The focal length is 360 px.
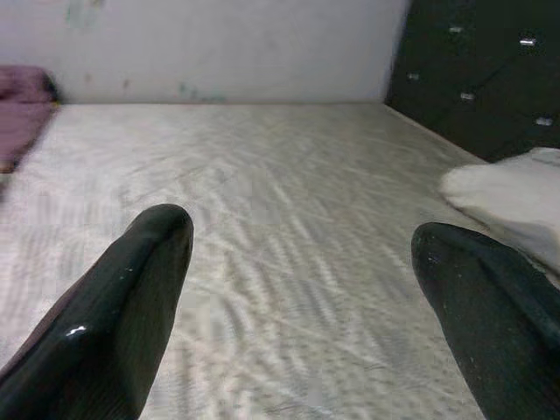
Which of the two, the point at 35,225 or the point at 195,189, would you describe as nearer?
the point at 35,225

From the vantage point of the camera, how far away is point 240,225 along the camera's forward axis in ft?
2.274

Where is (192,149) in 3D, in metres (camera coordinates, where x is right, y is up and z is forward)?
(-0.237, 0.158, 0.950)

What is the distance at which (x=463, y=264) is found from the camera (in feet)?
0.258

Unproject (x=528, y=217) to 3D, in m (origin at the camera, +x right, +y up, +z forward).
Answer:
(0.491, -0.018, 0.700)

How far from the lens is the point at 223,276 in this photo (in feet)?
1.880

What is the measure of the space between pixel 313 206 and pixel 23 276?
20.90 inches

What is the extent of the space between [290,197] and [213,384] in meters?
0.456

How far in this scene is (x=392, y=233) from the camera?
2.402ft

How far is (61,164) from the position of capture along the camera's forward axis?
81.3cm

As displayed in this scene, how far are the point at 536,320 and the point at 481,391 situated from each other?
2.4 centimetres

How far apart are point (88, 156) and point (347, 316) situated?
0.716 metres

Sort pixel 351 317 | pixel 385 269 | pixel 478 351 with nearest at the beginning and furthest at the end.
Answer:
pixel 478 351, pixel 351 317, pixel 385 269

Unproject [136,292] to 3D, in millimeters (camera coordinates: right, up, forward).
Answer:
(-27, -16, 67)

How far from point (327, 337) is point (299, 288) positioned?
0.096 metres

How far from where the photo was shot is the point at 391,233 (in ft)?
2.401

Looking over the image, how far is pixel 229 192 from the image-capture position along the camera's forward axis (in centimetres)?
78.8

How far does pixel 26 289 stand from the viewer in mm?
514

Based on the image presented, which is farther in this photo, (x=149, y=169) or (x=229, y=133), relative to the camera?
(x=229, y=133)

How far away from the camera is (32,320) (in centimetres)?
47.2

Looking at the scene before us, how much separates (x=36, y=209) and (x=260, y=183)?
0.450m

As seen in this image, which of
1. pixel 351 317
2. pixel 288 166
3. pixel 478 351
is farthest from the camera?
pixel 288 166
